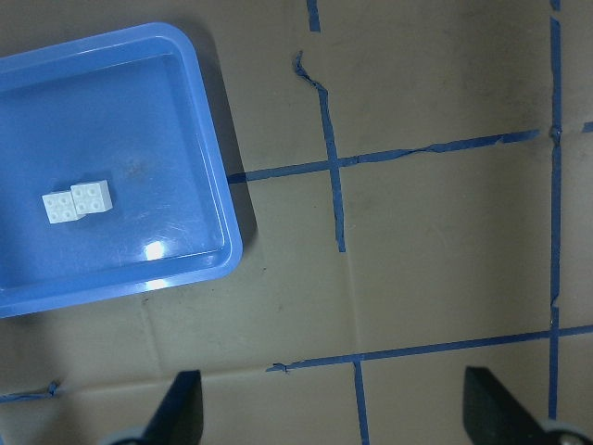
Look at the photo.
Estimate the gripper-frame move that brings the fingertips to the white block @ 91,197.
23.6 cm left; 5.1 cm up; 31.0 cm forward

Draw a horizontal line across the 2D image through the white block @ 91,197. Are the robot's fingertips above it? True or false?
false

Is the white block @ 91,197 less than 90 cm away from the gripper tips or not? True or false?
true

